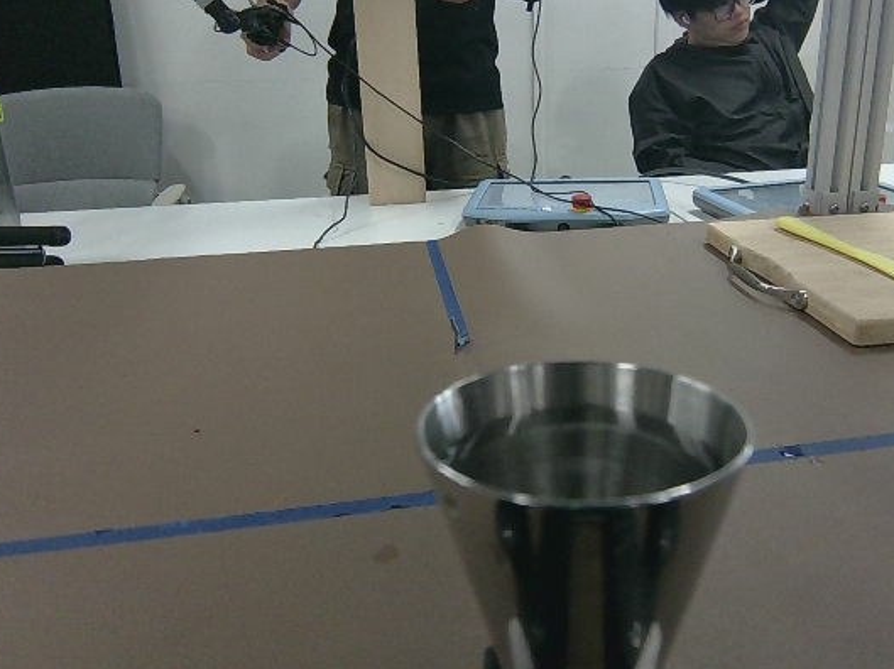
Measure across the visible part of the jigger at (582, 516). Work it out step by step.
Real size: about 6.0 cm
Opposite edges: (447, 516), (720, 516)
Size in the image = 720 - 447 = 273 px
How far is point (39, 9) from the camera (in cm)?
214.5
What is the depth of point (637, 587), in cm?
16.4
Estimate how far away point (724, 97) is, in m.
1.899
